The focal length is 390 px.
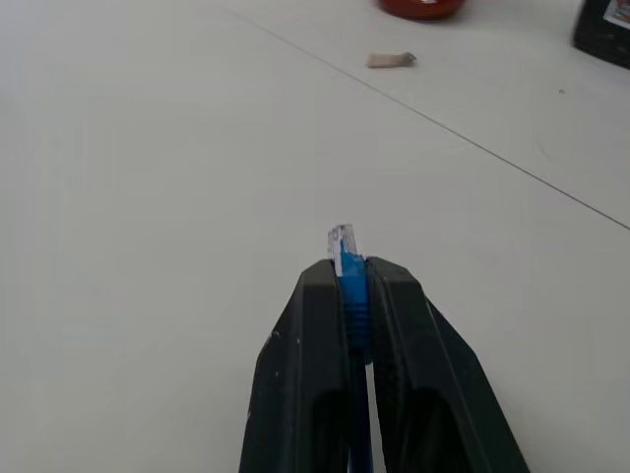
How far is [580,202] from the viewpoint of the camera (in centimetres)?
18.6

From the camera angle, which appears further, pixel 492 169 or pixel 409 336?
pixel 492 169

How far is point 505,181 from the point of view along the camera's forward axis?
0.630ft

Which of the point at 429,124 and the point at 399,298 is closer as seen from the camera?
the point at 399,298

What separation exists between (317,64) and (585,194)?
0.560 ft

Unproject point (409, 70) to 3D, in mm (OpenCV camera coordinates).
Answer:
(65, -107, 251)

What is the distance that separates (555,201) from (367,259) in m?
0.143

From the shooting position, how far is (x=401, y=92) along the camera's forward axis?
0.236 m

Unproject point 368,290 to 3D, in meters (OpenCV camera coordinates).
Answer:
(0.013, 0.012, 0.084)

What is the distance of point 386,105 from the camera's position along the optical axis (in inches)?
8.96

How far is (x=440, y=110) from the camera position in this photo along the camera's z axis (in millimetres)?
226

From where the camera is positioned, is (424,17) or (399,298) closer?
(399,298)

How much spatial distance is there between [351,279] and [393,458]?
0.036 metres

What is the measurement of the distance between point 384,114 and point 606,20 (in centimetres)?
16.3

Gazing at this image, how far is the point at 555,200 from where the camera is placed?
0.609 ft

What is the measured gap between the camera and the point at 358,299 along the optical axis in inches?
3.31

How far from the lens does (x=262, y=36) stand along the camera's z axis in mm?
271

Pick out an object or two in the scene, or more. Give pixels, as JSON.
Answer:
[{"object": "blue Ethernet cable", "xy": [345, 257]}]
